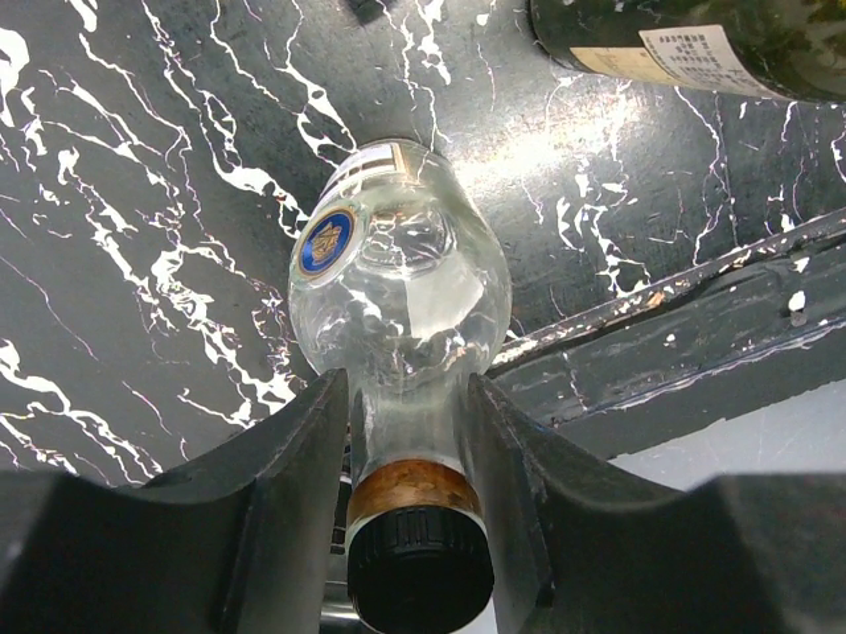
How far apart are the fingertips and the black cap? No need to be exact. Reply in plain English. 0.06 metres in a straight line.
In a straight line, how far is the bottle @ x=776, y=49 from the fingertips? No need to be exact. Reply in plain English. Distance is 0.12 metres.
